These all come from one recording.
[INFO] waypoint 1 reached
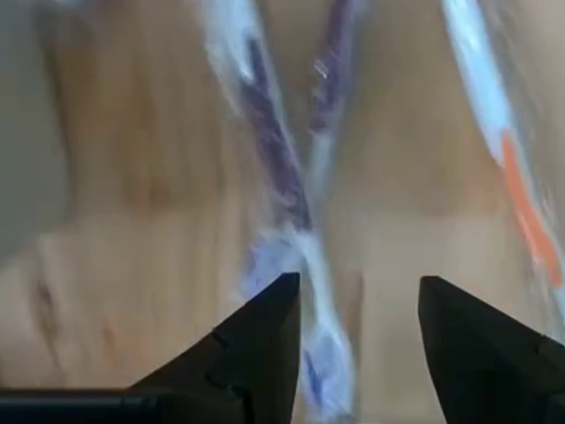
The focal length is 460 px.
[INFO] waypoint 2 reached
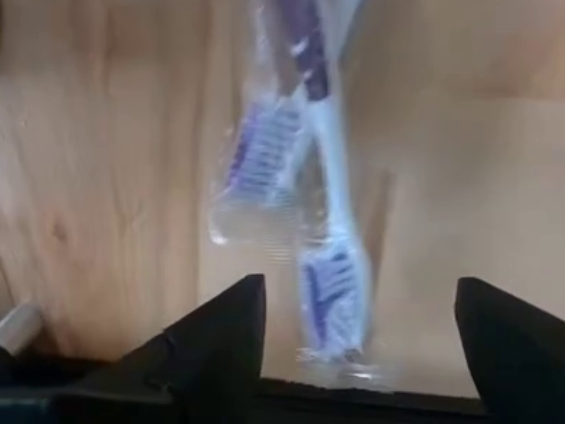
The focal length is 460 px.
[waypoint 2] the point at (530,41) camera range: 0.110 m.
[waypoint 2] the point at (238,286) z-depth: 0.097 m.
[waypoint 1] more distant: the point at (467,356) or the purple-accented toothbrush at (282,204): The purple-accented toothbrush at (282,204).
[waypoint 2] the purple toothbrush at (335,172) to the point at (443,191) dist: 0.032 m.
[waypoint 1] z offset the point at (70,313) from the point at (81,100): 0.028 m.
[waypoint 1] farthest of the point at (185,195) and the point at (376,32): The point at (185,195).
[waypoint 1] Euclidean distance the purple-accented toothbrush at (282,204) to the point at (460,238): 0.066 m.
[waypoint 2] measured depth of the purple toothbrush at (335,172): 0.129 m.
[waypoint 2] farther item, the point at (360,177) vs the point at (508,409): The point at (360,177).
